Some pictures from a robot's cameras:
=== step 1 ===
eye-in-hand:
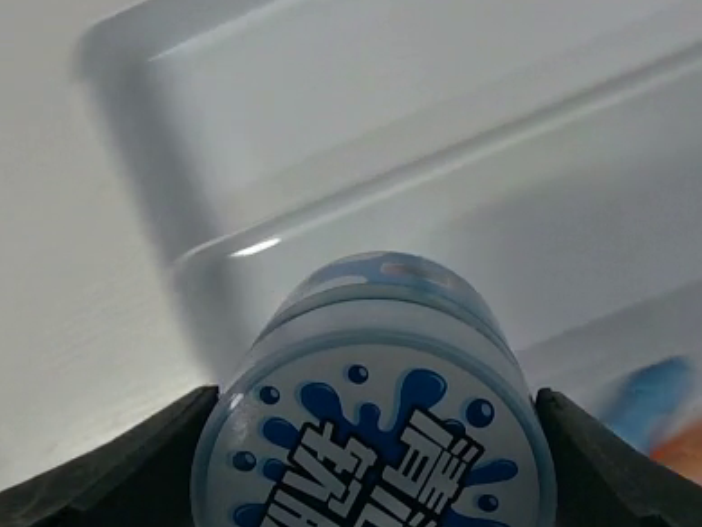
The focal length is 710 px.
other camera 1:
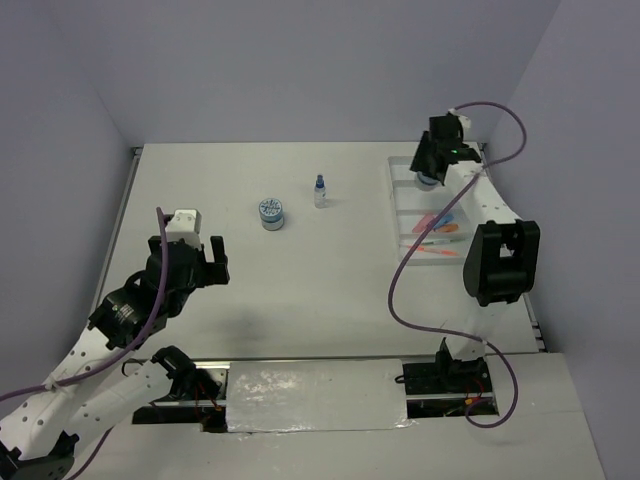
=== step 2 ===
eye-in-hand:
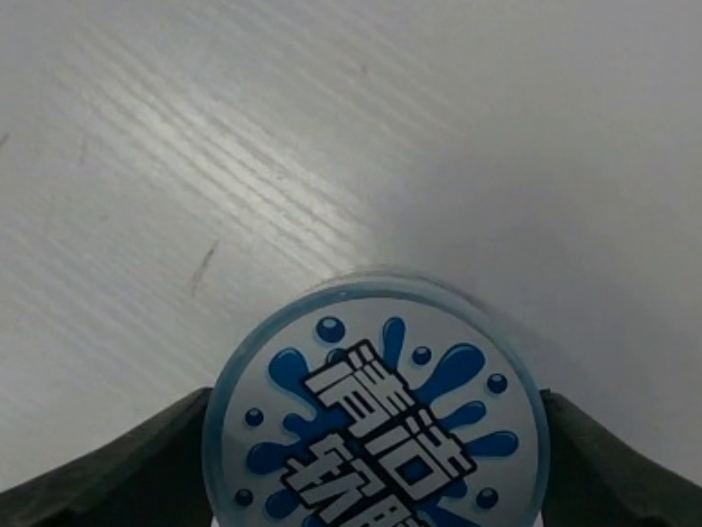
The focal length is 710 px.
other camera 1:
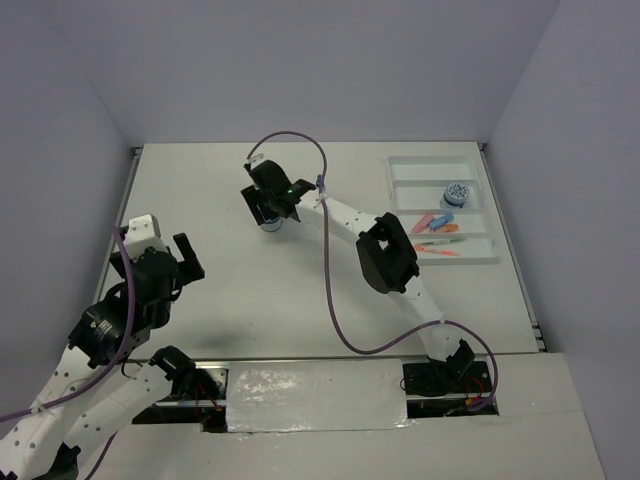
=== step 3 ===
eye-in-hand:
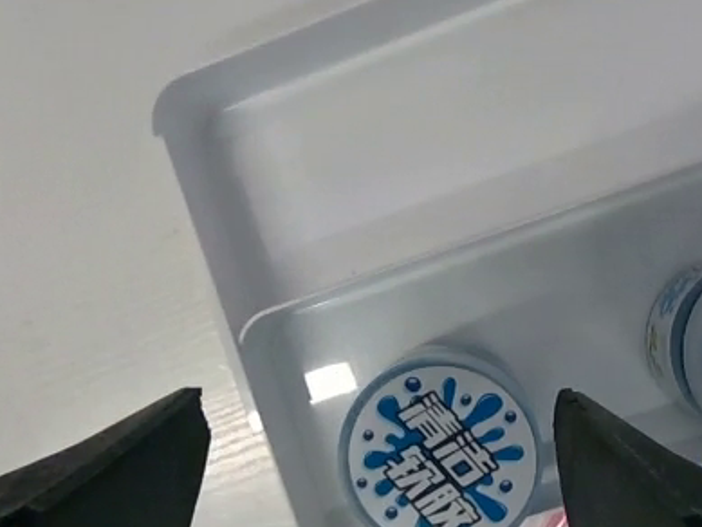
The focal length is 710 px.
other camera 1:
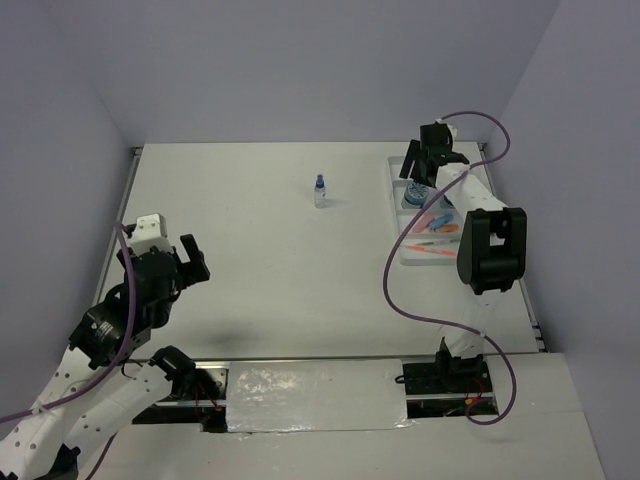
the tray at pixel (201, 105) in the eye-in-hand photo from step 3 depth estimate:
299 mm.
